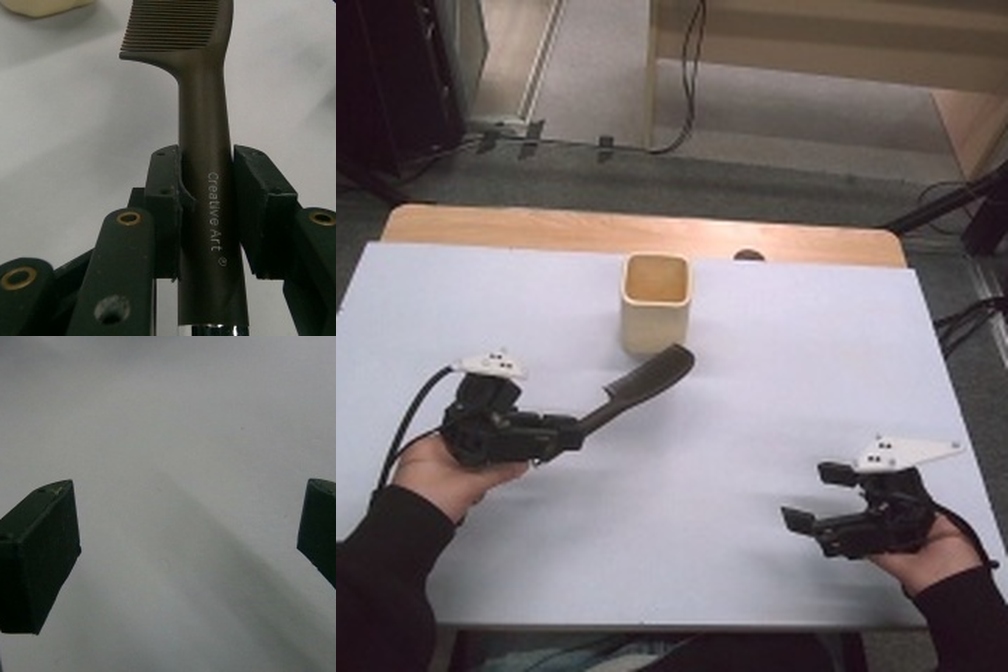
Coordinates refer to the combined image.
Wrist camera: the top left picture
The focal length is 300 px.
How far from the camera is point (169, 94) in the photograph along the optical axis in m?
0.226

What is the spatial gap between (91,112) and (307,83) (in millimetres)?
227

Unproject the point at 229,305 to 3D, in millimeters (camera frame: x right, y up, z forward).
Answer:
(15, -34, 75)

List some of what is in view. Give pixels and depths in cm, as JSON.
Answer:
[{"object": "comb", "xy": [208, 140], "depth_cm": 9.5}]

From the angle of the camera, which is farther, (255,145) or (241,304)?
(255,145)

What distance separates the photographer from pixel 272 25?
331 mm

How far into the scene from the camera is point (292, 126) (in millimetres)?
264

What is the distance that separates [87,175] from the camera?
0.172 metres

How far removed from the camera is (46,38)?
20.5 cm

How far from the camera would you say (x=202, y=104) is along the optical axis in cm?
10.3

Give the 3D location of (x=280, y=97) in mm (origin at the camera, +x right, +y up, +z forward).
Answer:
(104, 65, 277)

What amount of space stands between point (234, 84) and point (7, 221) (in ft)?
0.658

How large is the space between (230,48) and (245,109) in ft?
0.234

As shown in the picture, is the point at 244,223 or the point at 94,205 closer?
the point at 244,223

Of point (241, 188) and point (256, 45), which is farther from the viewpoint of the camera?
point (256, 45)

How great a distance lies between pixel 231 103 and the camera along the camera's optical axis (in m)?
0.247

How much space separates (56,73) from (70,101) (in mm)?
23

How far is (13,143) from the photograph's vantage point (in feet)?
0.538
